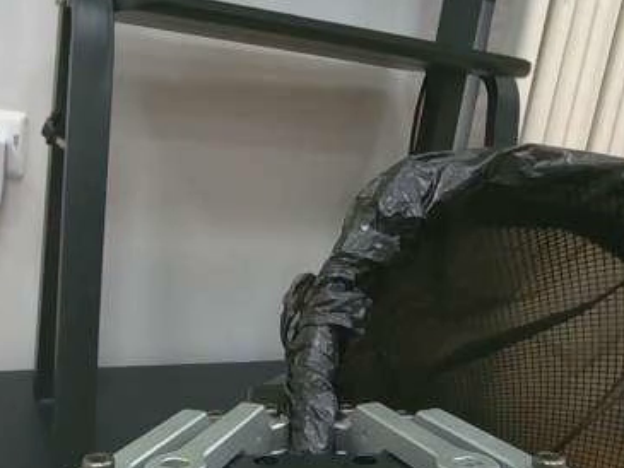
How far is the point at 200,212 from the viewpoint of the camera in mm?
1006

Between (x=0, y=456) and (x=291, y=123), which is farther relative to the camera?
(x=291, y=123)

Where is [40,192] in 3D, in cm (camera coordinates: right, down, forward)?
(-37.4, -5.8, 90.1)

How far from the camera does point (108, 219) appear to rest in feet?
3.121

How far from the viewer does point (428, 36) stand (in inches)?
42.78

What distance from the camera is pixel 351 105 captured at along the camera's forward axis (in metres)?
1.061

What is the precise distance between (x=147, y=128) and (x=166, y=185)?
8.7 cm

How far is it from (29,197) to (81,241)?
30.2 centimetres

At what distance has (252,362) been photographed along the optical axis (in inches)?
41.94

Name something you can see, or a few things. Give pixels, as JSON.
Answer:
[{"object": "black liner", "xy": [318, 337]}, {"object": "mesh wall", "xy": [606, 354]}]

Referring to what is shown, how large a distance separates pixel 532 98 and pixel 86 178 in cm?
67.7

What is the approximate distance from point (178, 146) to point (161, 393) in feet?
1.156

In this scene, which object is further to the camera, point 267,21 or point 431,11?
point 431,11

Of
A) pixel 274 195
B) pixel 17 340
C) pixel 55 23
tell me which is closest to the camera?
pixel 55 23

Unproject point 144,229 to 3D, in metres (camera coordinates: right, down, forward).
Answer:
(-0.247, -0.006, 0.976)

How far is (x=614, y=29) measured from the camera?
1.048m

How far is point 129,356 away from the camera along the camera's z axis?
1014 millimetres

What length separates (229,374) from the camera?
39.66 inches
